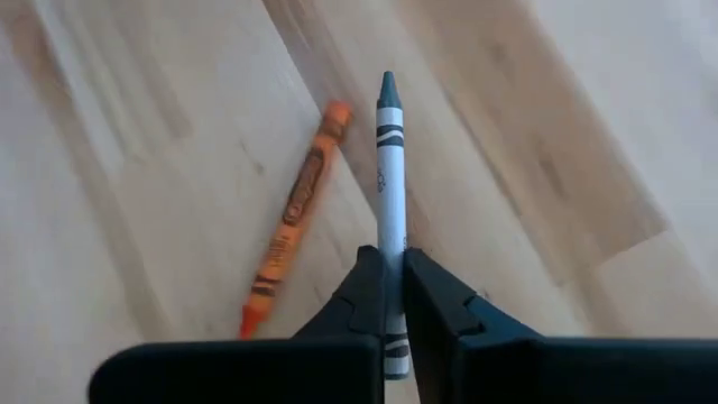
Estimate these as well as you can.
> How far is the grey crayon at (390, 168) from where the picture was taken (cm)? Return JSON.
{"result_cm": 10}
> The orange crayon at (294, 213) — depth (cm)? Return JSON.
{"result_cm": 13}
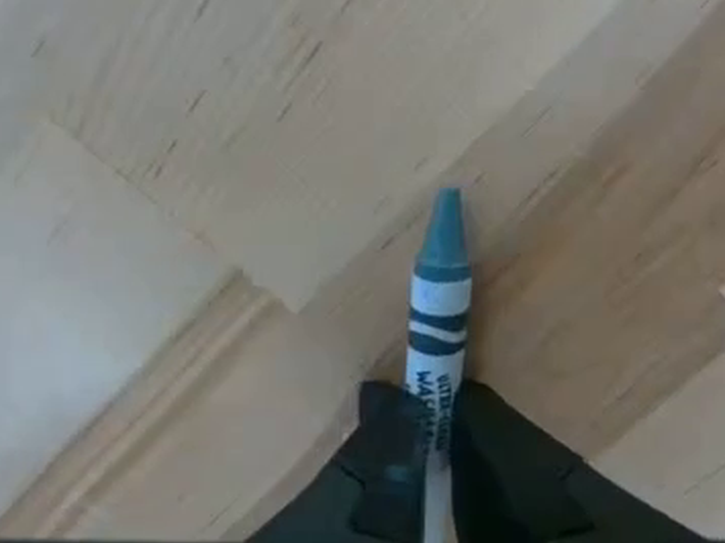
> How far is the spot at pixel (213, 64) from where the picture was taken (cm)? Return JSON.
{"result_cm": 8}
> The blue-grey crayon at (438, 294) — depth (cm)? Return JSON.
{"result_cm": 9}
